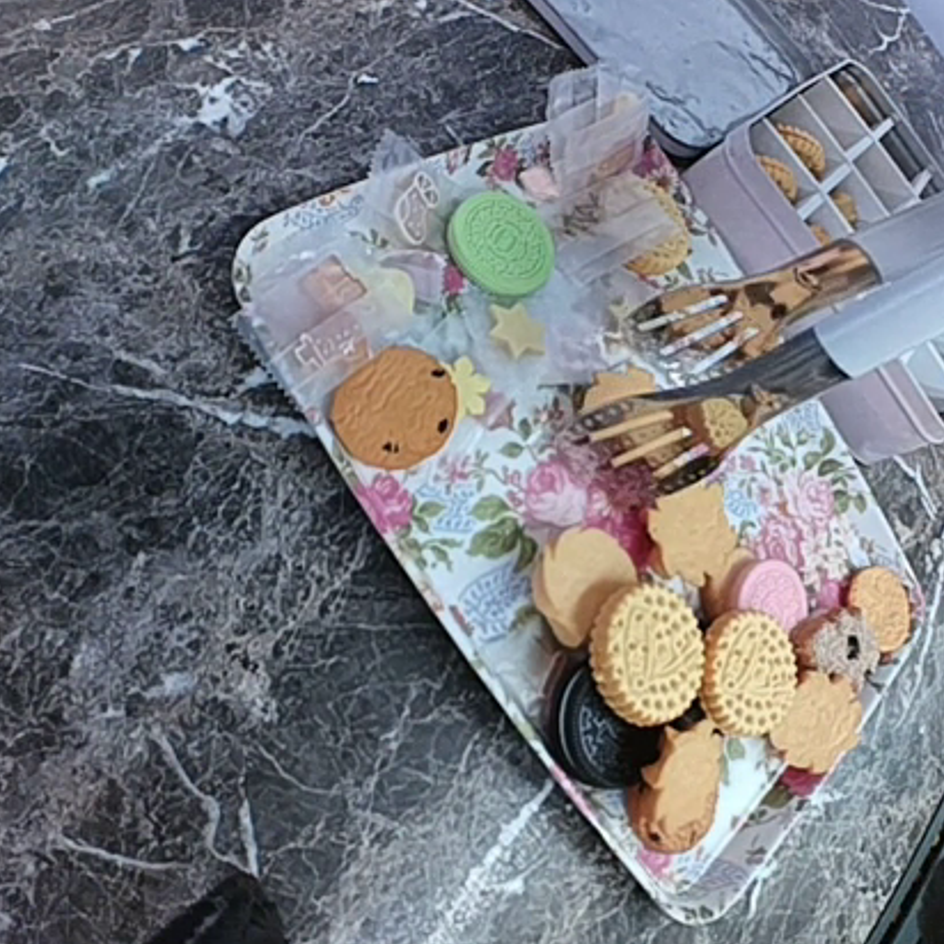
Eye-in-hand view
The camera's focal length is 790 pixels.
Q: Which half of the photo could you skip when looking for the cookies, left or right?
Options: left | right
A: left
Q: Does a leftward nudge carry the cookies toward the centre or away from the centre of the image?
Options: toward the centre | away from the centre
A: toward the centre
